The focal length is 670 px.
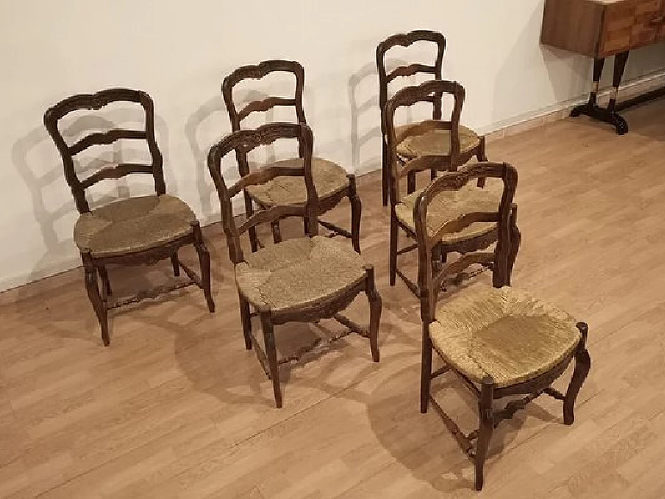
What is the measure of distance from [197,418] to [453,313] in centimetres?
101

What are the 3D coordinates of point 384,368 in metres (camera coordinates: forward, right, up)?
(2.61, 0.20, -0.47)

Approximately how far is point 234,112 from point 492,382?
5.73 ft

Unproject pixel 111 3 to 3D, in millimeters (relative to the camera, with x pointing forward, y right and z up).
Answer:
(2841, -923, 1026)

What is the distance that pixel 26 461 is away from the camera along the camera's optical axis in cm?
234

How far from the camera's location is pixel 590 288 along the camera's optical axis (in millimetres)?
2970

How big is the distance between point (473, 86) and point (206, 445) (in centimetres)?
282

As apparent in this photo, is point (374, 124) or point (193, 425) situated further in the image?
point (374, 124)

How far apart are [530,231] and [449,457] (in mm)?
1545

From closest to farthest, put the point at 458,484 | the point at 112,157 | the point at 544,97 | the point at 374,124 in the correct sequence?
the point at 458,484
the point at 112,157
the point at 374,124
the point at 544,97

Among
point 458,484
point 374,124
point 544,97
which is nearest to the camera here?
point 458,484

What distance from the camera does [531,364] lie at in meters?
1.96

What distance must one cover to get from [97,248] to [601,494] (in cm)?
201

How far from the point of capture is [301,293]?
7.66 ft

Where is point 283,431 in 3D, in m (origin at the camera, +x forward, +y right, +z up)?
(2.38, -0.17, -0.64)

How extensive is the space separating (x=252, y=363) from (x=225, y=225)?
0.60 metres

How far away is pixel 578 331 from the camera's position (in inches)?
80.5

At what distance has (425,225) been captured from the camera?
2016 mm

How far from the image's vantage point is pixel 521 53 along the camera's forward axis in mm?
4243

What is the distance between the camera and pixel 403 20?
145 inches

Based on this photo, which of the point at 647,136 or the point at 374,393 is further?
the point at 647,136

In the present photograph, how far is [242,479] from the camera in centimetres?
222

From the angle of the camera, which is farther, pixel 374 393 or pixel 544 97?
pixel 544 97
